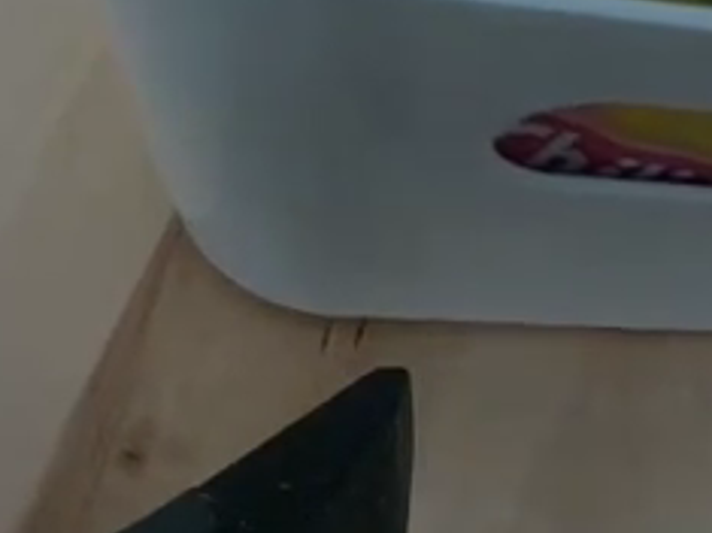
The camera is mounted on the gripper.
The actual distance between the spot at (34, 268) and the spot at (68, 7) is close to 4.6 cm.
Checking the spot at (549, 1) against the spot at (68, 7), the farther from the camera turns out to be the spot at (68, 7).
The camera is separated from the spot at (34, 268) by 14.9 cm.
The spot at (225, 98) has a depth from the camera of 8.7 cm.
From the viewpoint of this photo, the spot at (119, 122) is 15.9 cm away.
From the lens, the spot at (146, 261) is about 15.0 cm away.
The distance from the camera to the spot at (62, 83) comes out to 16.1 cm.
